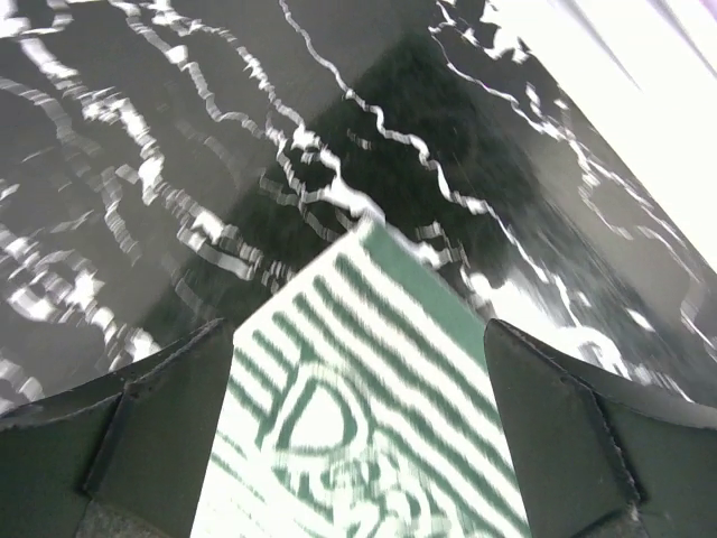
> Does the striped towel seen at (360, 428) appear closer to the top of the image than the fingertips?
No.
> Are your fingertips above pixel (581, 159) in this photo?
No.
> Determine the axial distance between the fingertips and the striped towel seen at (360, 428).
~0.9 centimetres.
